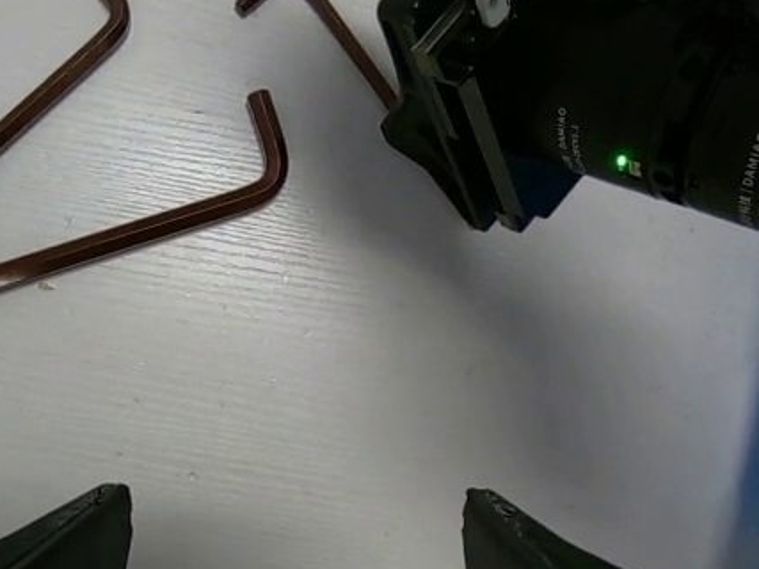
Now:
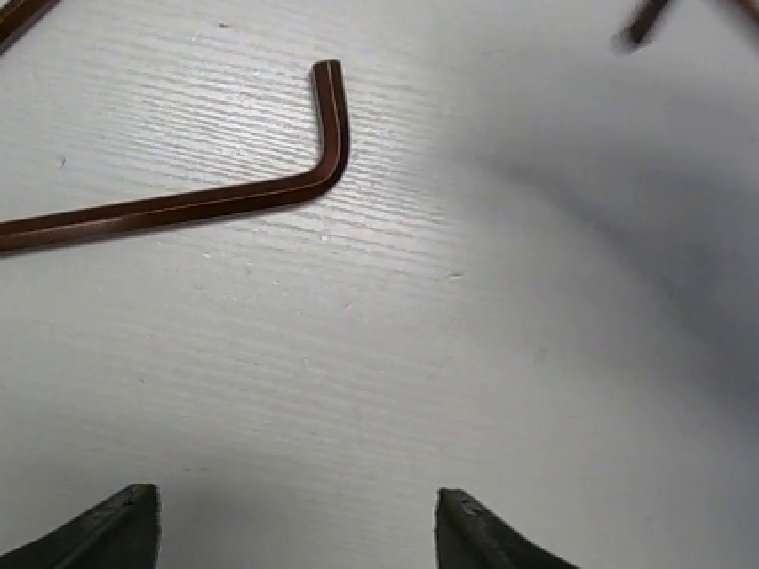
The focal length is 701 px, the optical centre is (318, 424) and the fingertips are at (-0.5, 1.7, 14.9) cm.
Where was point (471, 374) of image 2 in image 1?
[413, 386]
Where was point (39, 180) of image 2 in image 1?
[49, 237]
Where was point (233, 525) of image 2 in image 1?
[213, 525]
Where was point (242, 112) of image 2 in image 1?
[215, 179]
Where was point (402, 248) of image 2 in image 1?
[346, 281]
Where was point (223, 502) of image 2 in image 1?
[205, 506]
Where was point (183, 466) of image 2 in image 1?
[173, 472]
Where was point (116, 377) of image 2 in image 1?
[115, 399]
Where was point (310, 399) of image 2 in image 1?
[278, 411]
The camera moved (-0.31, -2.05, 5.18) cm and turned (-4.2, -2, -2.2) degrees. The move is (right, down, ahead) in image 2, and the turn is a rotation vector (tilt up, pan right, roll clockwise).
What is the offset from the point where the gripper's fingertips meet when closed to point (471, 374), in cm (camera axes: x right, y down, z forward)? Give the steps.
Match in image 1: (413, 386)
Lens distortion: small
Corrected for the turn = (413, 386) rotated by (4.2, 2, 2.2) degrees = (441, 338)
Parallax in y = 338 − 374 = -36 px
Pixels from centre = 338 − 424 = -86 px
Depth = (focal length × move down − pixels from centre × move ahead) ÷ parallax = (701 × (-2.05) − (-86) × 5.18) ÷ (-36) = (-1437.05 − (-445.48)) ÷ (-36) = -991.57 ÷ (-36) = 27.5 cm
Right of the camera = (x − centre x) × depth ÷ focal length = (471 − 318) × 27.5 ÷ 701 = 6.0 cm
Down from the camera = (y − centre y) × depth ÷ focal length = (374 − 424) × 27.5 ÷ 701 = -2.0 cm
Offset = (right, down, depth) − fingertips = (6.0, -2.0, 27.5) − (-0.5, 1.7, 14.9) = (6.5, -3.7, 12.6) cm
Would the fingertips close on that exact spot? no
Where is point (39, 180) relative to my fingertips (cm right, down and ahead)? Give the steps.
Match in image 1: (49, 237)
Lens distortion: small
Corrected for the turn = (49, 237) rotated by (4.2, 2, 2.2) degrees = (79, 174)
Parallax in x = 79 − 39 = 40 px
Pixels from centre = 79 − 318 = -239 px
Depth = (focal length × move right − pixels from centre × move ahead) ÷ parallax = (701 × (-0.31) − (-239) × 5.18) ÷ 40 = (-217.31 − (-1238.02)) ÷ 40 = 1020.71 ÷ 40 = 25.5 cm
Right of the camera ≈ -10.3 cm
Down from the camera ≈ -9.0 cm
Offset = (right, down, depth) − fingertips = (-10.3, -9.0, 25.5) − (-0.5, 1.7, 14.9) = (-9.8, -10.7, 10.6) cm
Would the fingertips close on that exact spot? no
